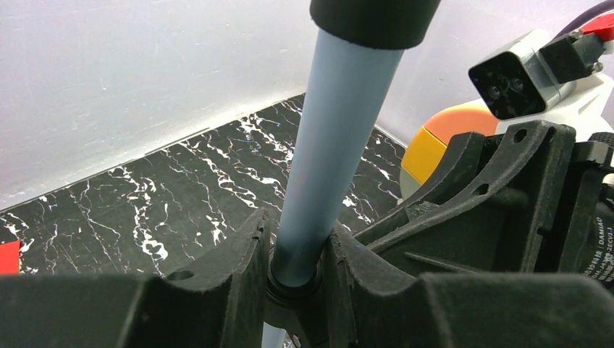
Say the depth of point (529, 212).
5.3 inches.
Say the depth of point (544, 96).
6.7 inches.
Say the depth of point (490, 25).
21.2 inches.
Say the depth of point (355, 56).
2.7 inches.
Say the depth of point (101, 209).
18.4 inches.
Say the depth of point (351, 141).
3.2 inches.
